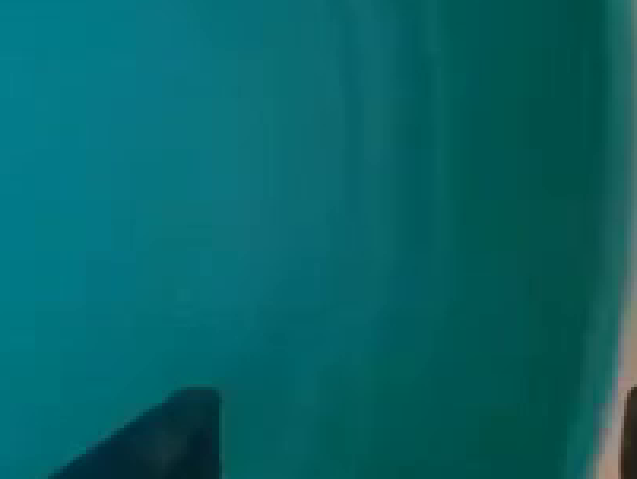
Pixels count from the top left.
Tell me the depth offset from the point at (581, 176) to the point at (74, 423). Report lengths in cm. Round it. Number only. 2
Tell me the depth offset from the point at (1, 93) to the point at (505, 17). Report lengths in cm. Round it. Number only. -2
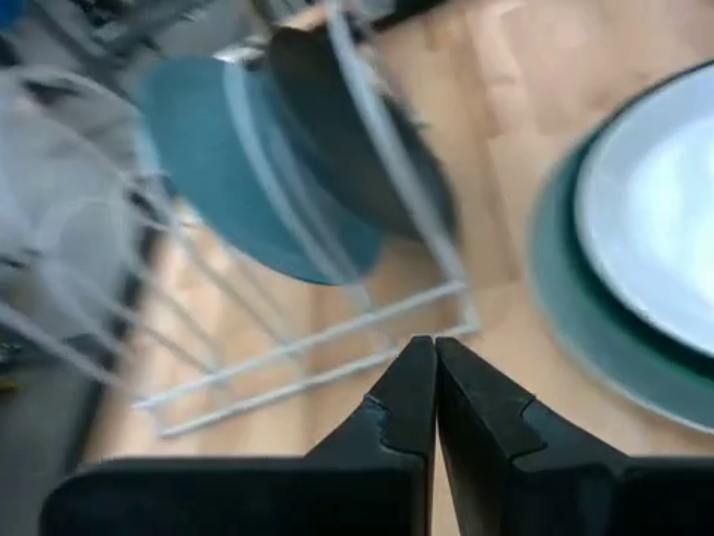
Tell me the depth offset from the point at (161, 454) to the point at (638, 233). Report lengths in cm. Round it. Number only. -9
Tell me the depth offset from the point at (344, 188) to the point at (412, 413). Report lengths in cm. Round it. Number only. -23
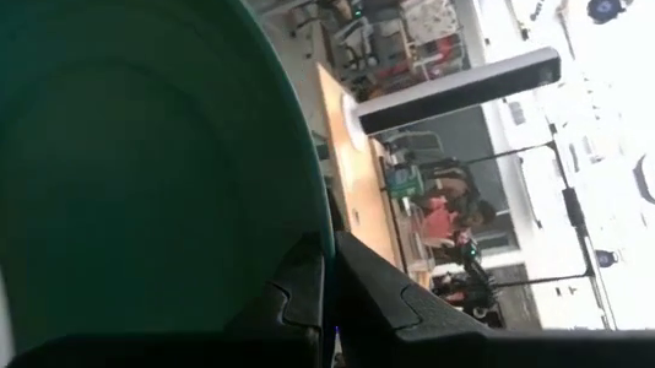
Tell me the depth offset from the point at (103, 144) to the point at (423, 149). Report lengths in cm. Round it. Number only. 396
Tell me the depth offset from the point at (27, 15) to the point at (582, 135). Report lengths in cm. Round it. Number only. 365
